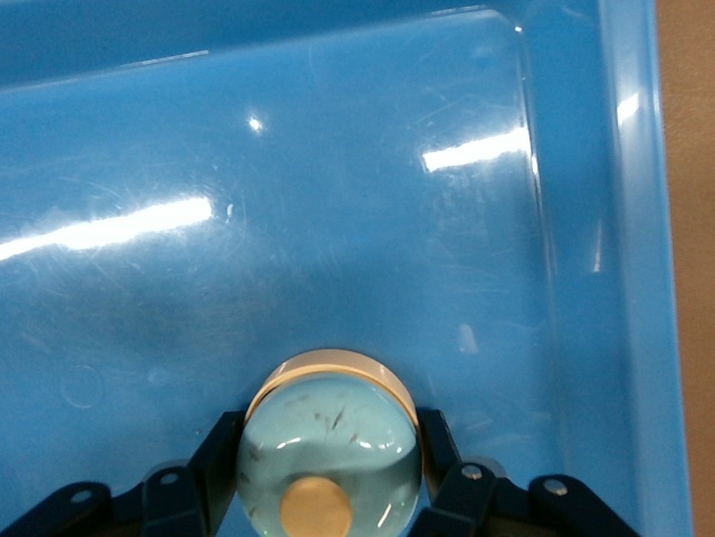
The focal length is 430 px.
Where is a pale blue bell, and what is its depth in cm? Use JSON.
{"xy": [330, 449], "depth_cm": 12.0}
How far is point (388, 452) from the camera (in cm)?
12.3
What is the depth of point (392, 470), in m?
0.122
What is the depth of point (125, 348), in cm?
15.7
